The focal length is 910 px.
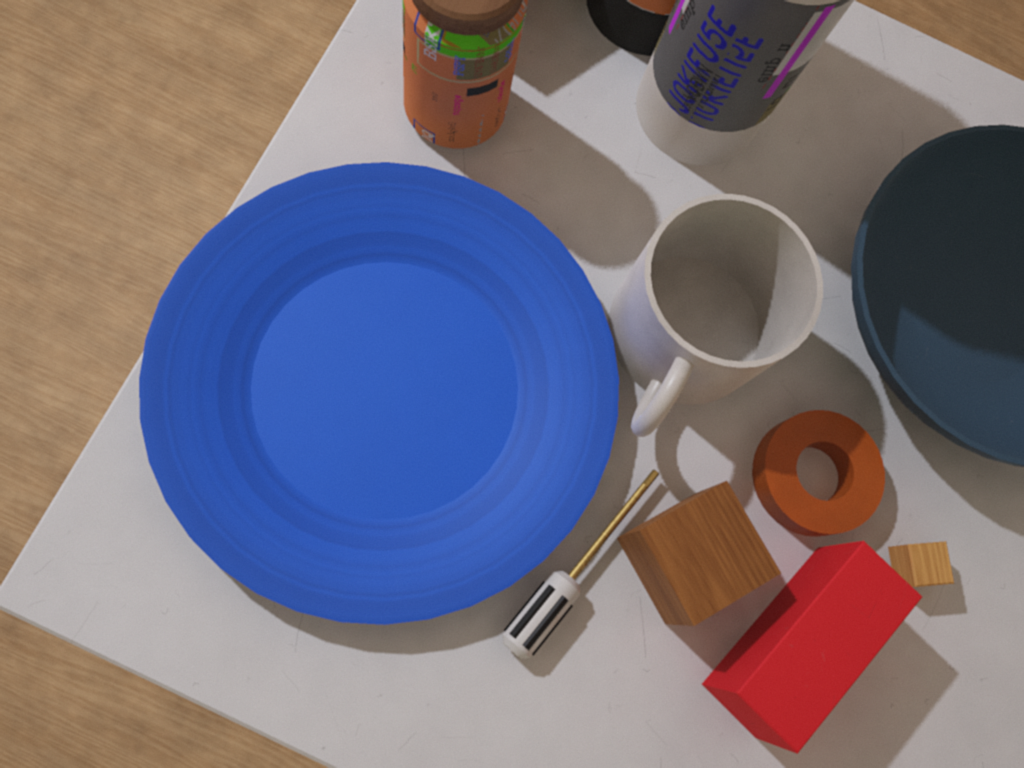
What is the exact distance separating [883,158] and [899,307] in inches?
3.85

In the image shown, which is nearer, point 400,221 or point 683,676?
point 683,676

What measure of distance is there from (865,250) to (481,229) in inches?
8.51

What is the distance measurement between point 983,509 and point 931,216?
17.3 centimetres

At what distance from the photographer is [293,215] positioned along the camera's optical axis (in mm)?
491

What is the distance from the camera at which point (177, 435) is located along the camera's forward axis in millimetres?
456

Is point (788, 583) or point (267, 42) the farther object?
point (267, 42)

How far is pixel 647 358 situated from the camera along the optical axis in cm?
46.9

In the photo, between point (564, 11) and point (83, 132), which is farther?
point (83, 132)

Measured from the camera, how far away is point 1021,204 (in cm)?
54.1

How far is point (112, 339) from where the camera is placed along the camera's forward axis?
1.37 metres

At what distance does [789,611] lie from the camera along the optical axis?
45.0cm

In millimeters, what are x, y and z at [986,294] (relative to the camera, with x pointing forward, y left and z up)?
(539, -280, 53)

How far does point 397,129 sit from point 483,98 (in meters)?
0.07

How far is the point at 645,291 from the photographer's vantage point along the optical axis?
435mm

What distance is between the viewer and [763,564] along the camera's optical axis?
438 millimetres

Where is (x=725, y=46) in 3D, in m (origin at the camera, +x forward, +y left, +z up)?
(0.439, -0.103, 0.162)
